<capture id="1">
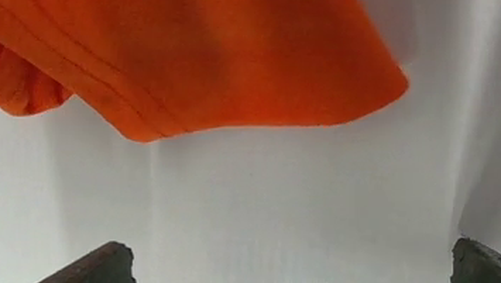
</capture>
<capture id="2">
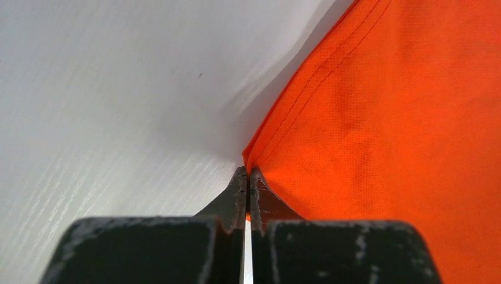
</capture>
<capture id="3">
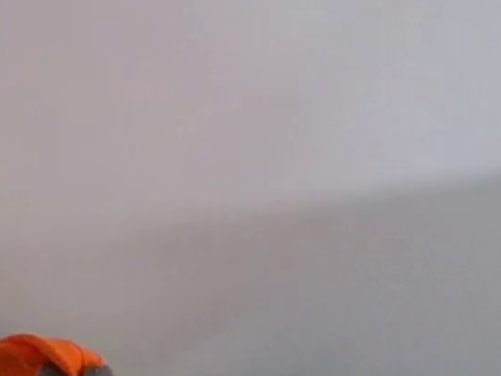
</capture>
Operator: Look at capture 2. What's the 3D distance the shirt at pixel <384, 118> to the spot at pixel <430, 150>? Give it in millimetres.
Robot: 44
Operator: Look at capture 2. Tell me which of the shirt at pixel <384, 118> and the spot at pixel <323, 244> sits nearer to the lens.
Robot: spot at pixel <323, 244>
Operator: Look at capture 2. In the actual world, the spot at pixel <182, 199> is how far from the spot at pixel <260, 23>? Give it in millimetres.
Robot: 118
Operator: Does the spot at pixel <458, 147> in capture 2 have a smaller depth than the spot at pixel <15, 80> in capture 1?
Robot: Nope
